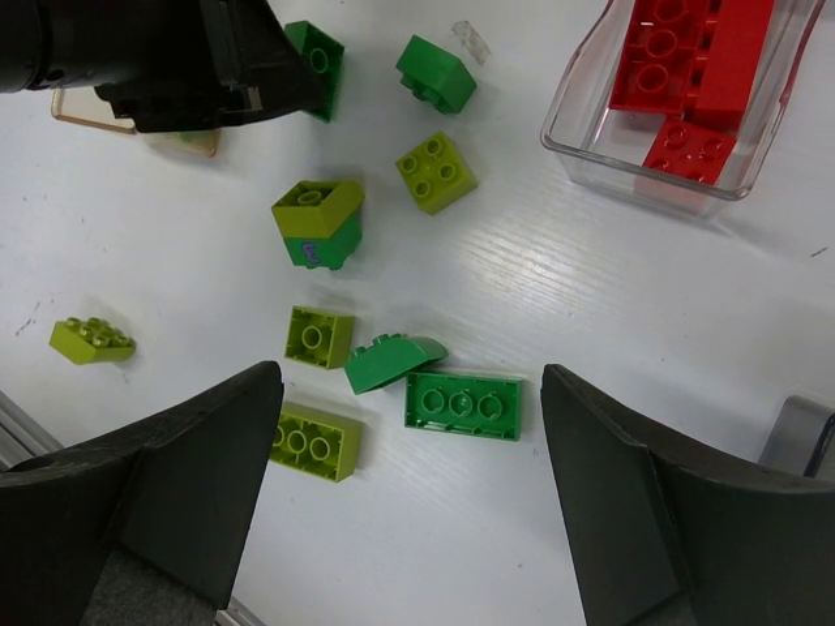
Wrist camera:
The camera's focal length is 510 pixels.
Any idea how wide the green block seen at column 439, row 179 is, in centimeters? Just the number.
3.2
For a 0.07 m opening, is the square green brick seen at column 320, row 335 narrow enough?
yes
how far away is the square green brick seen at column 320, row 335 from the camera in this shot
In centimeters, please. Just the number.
30.8
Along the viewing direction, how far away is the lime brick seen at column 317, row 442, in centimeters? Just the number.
30.0
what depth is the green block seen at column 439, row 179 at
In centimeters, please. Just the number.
27.2
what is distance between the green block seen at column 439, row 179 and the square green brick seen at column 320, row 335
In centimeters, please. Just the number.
11.6
